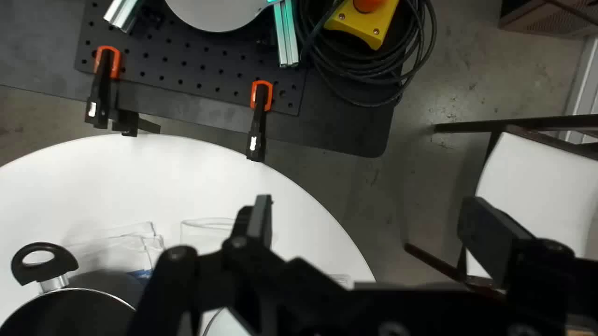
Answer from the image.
<question>In this photo, does point (x=400, y=52) lie less than 70 centimeters from the point the shot was taken from? Answer yes or no.</question>
<answer>Yes.</answer>
<question>Roughly how much farther back than point (x=146, y=96) is point (x=415, y=221)? A rough figure will do. Answer in a sentence.</question>
<answer>Point (x=415, y=221) is farther by 103 centimeters.</answer>
<question>Identify whichever of point (x=329, y=300) and point (x=211, y=24) lies farther from the camera. Tell me briefly.</question>
<answer>Point (x=211, y=24), by depth.</answer>
<question>Give me the depth of point (x=88, y=45). A rough figure will do. Tell me briefly.</question>
<answer>Approximately 49 centimeters.</answer>
